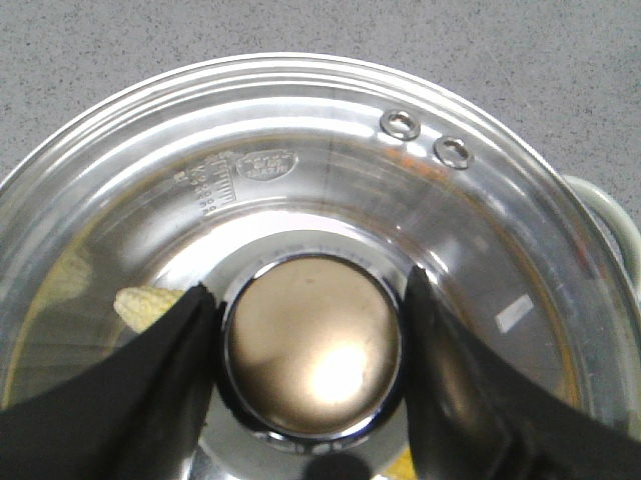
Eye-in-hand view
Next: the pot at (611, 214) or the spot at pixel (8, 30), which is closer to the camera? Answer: Looks like the pot at (611, 214).
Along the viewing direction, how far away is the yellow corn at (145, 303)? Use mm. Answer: Roughly 220 mm from the viewpoint.
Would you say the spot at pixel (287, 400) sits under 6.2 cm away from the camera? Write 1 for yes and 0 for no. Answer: 0
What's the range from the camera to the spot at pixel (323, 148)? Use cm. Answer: It's about 22.0 cm away.
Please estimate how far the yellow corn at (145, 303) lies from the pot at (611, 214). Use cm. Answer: approx 20.8 cm
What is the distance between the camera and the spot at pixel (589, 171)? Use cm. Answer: It's about 36.7 cm away.
